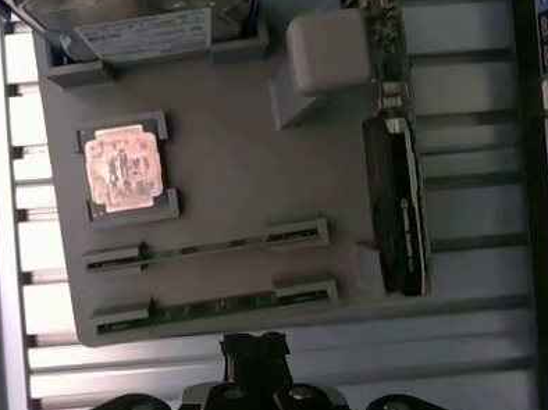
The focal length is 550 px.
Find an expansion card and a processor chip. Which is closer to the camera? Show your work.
Expansion card: at (394, 166), depth ~ 27.0 cm
Processor chip: at (123, 168), depth ~ 32.4 cm
Comparison: 27.0 < 32.4
Answer: expansion card
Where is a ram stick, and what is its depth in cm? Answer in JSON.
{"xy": [206, 245], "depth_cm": 33.5}
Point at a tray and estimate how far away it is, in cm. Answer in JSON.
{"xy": [241, 179], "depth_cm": 33.8}
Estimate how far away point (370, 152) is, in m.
0.301
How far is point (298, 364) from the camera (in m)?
0.343
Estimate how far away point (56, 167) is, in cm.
33.9
